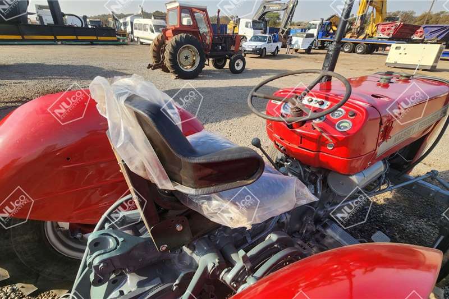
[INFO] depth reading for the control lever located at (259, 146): 157 cm
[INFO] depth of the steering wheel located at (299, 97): 133 cm
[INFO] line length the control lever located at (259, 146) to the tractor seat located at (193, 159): 75 cm
